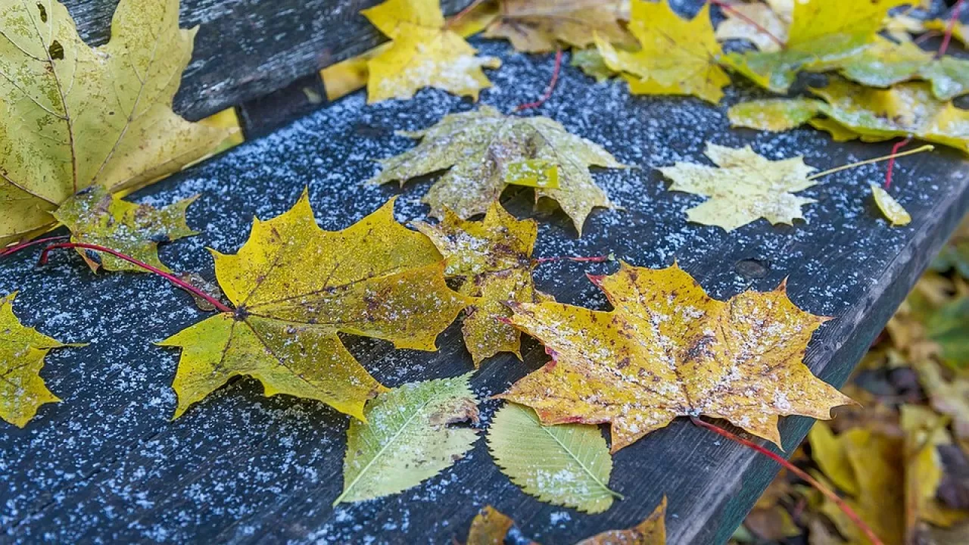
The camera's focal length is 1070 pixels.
The estimated depth of the maple leaf at (671, 359) from the camera is 37.2 cm.
Along the camera's viewing axis, the leaf petiole at (141, 266) is 40.5 cm out.
Of pixel (829, 259) and pixel (319, 51), the camera is farther from pixel (319, 51).
